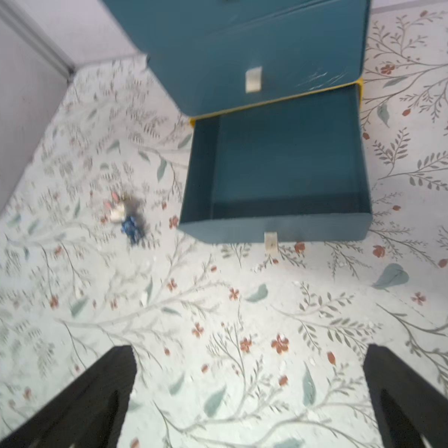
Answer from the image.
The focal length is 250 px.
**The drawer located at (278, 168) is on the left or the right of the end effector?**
right

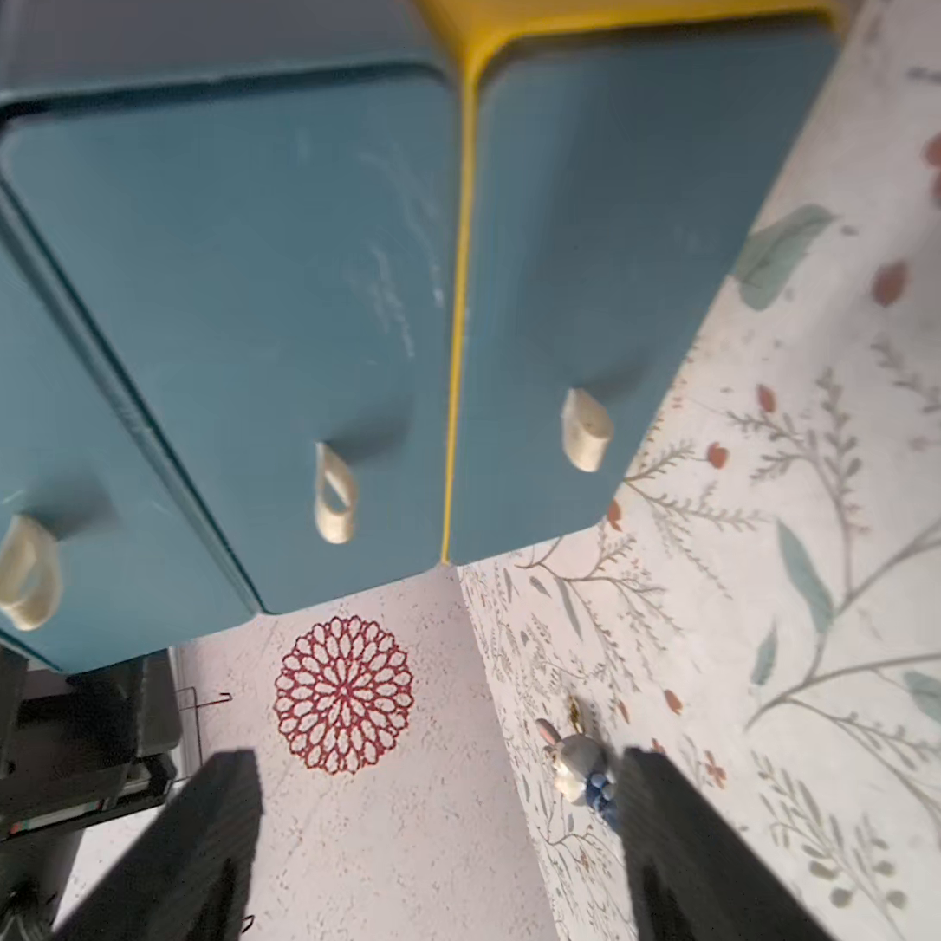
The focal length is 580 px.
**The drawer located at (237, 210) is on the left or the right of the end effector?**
left

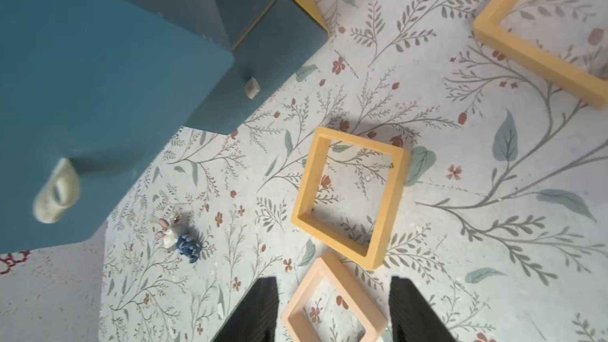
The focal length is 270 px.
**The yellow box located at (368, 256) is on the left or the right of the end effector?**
right

